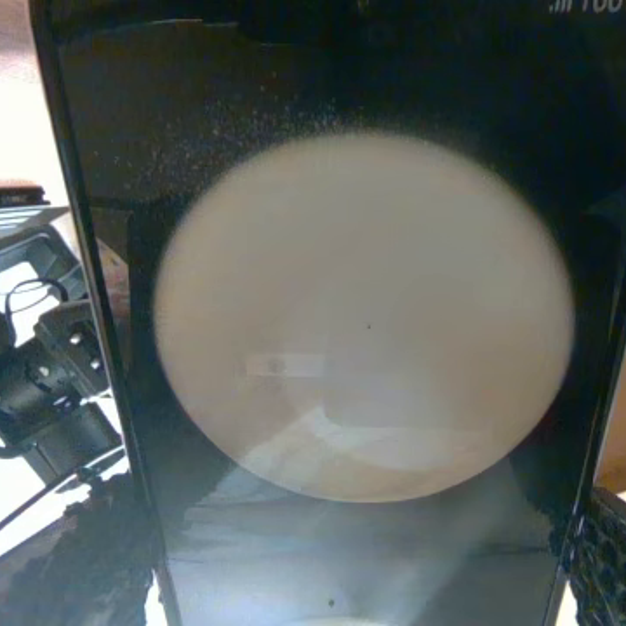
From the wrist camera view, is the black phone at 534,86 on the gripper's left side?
no
